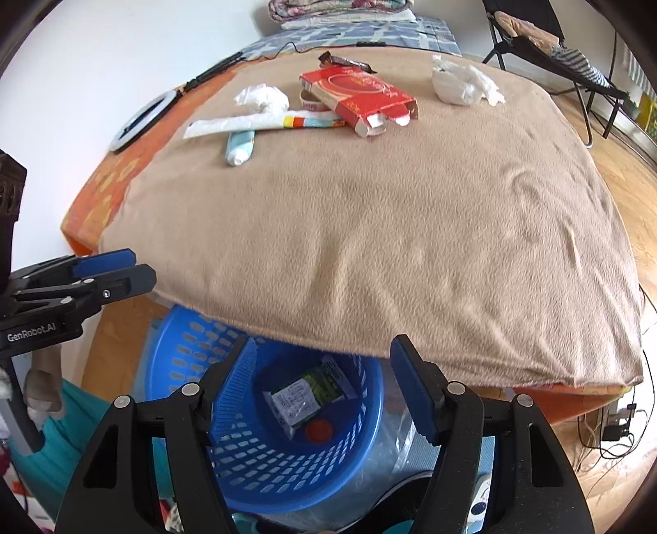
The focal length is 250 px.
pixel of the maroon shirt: no maroon shirt visible
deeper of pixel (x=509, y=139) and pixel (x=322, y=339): pixel (x=509, y=139)
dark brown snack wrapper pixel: (x=345, y=62)
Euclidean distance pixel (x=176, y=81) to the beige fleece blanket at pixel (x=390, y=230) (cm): 107.0
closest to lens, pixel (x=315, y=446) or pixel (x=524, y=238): pixel (x=524, y=238)
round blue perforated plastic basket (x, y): (x=263, y=460)
